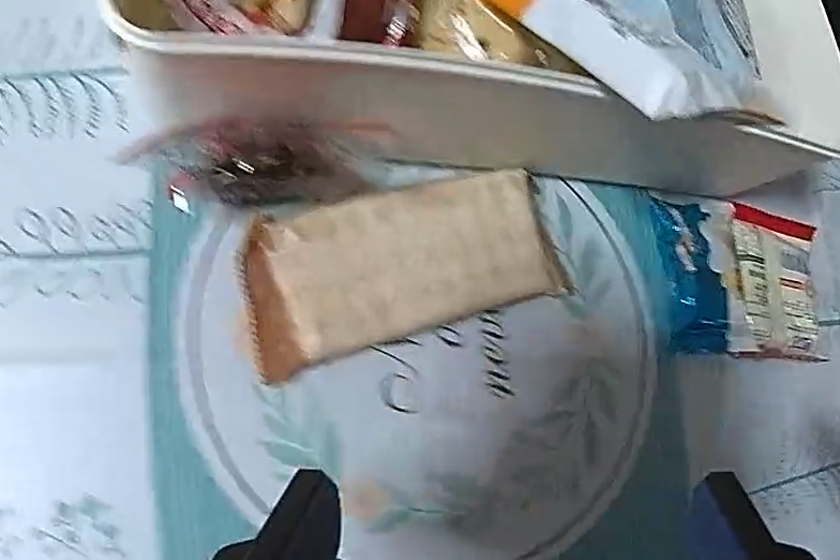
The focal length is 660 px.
[request] If the robot finishes with the tan cracker packet at (393, 265) and moves on to the dark blurred wrapper, is its sideways motion in the image to the left or right?
[reply] Left
[request] A pointer held at the tan cracker packet at (393, 265) should indicate the blue packet at (683, 276). Which way in the image does it aim horizontally, left or right?
[reply] Right
[request] Which side of the frame should the arm head for if it wants to touch the dark blurred wrapper: right or left?
[reply] Left
[request] If a grayscale depth render shows close things white and distant things black, which would be whiter, the white-and-red packet at (774, 281) or the dark blurred wrapper?
[reply] The dark blurred wrapper
